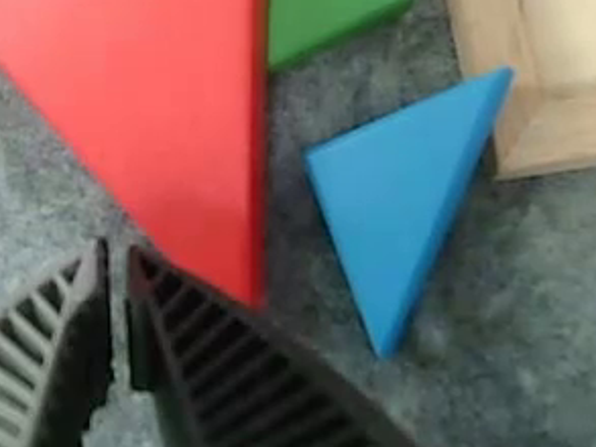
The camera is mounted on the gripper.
measured depth of the spot at pixel (479, 118) (cm): 14
the spot at pixel (584, 3) range from camera (cm): 15
point-to-point distance the spot at pixel (493, 261)–the spot at pixel (584, 3) (cm): 5
the spot at pixel (204, 133) depth (cm): 14
Distance (the spot at pixel (517, 82), the spot at pixel (594, 287)) (cm): 3
the spot at pixel (314, 317) observed depth (cm): 15
the spot at pixel (493, 261) depth from viewpoint (cm): 15
distance from camera to the spot at pixel (594, 287) (cm): 15
